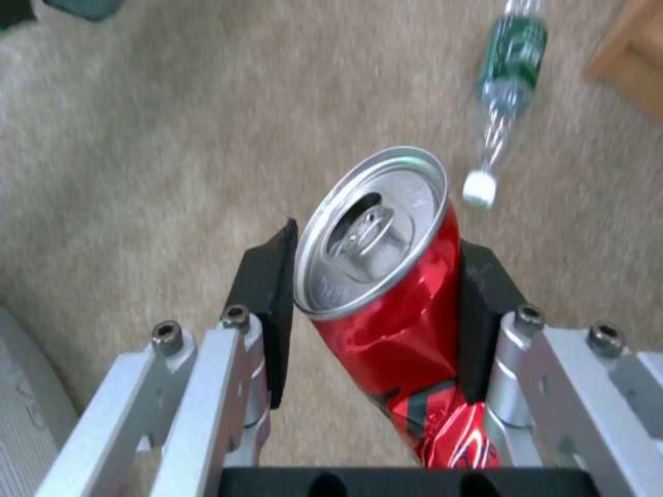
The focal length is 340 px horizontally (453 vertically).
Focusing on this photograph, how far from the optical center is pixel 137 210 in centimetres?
40.9

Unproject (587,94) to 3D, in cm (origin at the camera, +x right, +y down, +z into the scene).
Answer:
(29.4, -13.5, 38.9)

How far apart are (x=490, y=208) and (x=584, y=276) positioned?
0.368ft

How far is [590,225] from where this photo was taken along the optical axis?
37.0 centimetres

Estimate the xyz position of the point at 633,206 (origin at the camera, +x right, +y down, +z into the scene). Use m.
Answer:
(0.329, -0.036, 0.369)

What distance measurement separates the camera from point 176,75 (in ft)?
1.397

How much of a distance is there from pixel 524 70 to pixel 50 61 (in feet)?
1.886

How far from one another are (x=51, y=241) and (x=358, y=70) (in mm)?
407

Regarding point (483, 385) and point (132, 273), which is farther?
point (132, 273)

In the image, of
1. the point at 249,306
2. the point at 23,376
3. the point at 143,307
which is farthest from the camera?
the point at 143,307

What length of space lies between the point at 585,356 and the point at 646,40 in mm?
400

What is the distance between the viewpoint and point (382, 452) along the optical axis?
36.9 centimetres

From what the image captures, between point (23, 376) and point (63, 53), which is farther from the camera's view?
point (63, 53)

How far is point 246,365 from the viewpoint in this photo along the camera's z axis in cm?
8.1

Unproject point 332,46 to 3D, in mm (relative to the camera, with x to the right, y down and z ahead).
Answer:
(-1, -190, 418)

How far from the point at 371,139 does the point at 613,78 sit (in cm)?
27.5

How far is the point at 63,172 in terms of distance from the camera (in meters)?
0.418

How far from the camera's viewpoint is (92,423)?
61mm

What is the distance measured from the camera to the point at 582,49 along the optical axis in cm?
39.6

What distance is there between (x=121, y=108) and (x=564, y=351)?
498mm

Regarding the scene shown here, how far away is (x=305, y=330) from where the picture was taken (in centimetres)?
38.2

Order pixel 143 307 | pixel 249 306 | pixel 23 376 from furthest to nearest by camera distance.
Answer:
pixel 143 307
pixel 23 376
pixel 249 306

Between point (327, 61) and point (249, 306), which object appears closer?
point (249, 306)
